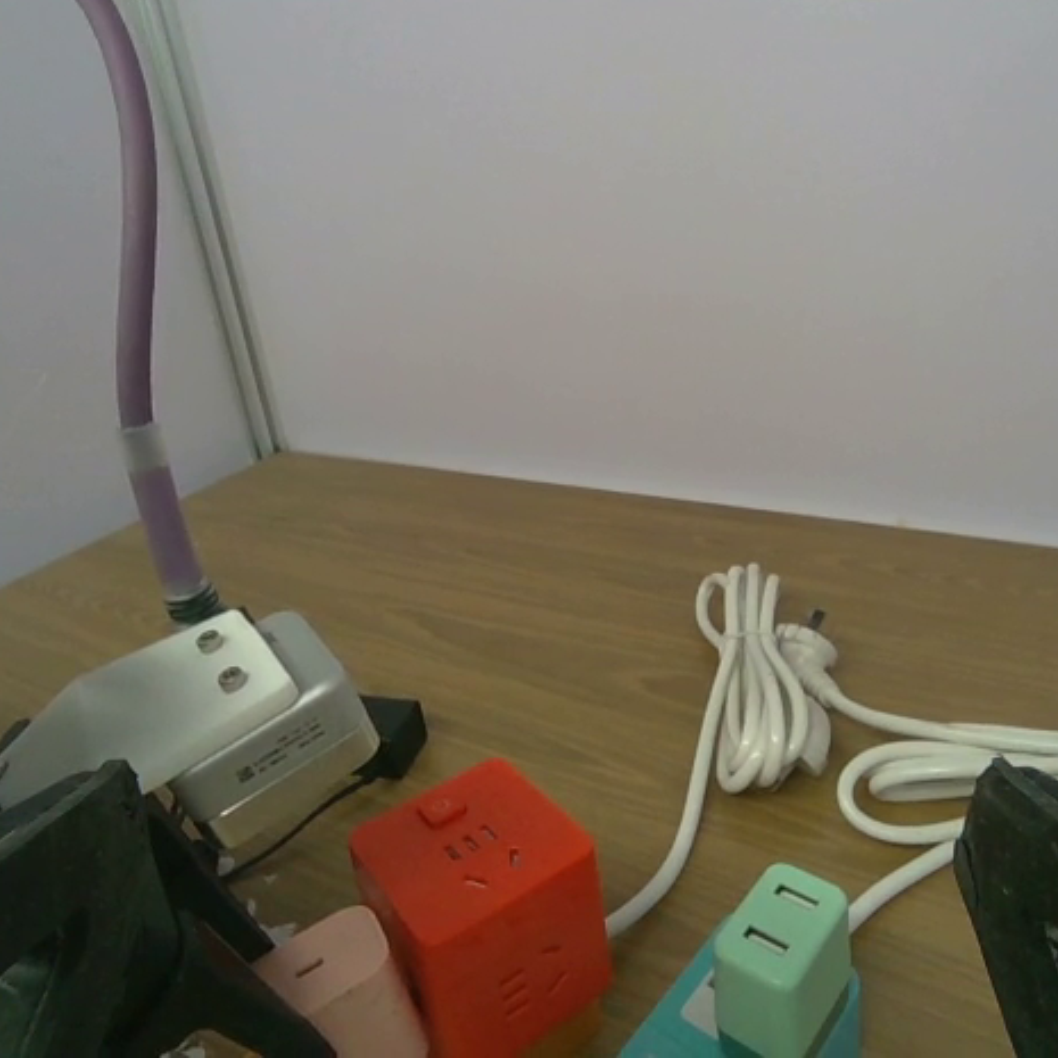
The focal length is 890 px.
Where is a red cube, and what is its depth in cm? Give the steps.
Position in the image: (497, 899)
Edges: (397, 963), (599, 874)
Apparent span = sqrt((599 - 397)^2 + (963 - 874)^2) = 221 px
Real span: about 6.3 cm
Depth = focal length * real span / apparent span = 890 * 6.3 / 221 = 25.4 cm
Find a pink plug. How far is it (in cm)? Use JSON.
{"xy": [326, 995], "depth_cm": 23.3}
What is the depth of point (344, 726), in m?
0.194
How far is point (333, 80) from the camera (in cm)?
73.9
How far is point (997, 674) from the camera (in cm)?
45.4
